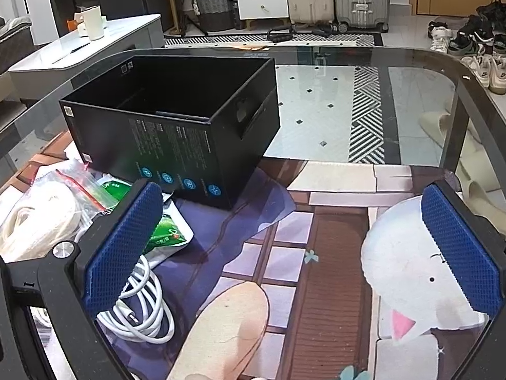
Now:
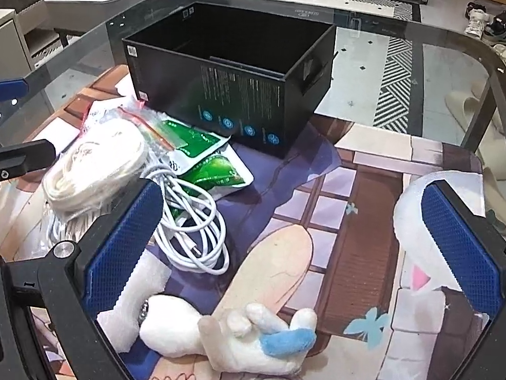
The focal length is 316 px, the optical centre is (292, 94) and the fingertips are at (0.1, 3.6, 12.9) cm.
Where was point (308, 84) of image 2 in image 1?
[246, 125]
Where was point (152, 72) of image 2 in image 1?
[91, 132]
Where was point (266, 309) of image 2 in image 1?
out of view
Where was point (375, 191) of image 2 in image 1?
[337, 232]
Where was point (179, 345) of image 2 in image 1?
out of view
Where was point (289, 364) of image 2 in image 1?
out of view
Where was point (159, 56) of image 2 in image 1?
[97, 115]
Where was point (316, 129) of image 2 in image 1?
[266, 174]
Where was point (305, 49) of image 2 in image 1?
[237, 87]
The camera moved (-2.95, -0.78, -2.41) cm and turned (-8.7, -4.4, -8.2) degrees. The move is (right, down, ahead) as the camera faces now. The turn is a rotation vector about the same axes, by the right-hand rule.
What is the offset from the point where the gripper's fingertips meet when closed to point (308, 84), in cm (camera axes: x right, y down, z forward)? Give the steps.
Same point in image 1: (246, 125)
Lens distortion: small
Corrected for the turn = (246, 125) rotated by (8.7, 4.4, 8.2) degrees = (270, 72)
Disparity in x = 270 - 308 = -38 px
Pixels from centre = 270 - 292 = -22 px
Depth = (focal length * move right - pixels from centre * move ahead) / disparity = (316 * (-2.95) - (-22) * (-2.41)) / (-38) = (-932.2 - 53.02) / (-38) = -985.22 / (-38) = 25.9 cm
Right of the camera = (x - centre x) * depth / focal length = (308 - 292) * 25.9 / 316 = 1.3 cm
Down from the camera = (y - centre y) * depth / focal length = (84 - 94) * 25.9 / 316 = -0.8 cm
Offset = (right, down, depth) - fingertips = (1.3, -0.8, 25.9) - (0.1, 3.6, 12.9) = (1.2, -4.4, 13.0) cm
Between the fingers? no
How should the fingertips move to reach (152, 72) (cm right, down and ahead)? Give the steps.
Same point in image 1: (91, 132)
Lens distortion: too large to triangulate
Depth by eye ~ 26.7 cm
Right of the camera ~ -12.8 cm
Down from the camera ~ -2.1 cm
Offset = (right, down, depth) - fingertips = (-12.8, -2.1, 26.7) - (0.1, 3.6, 12.9) = (-12.9, -5.7, 13.8) cm
Between the fingers? no
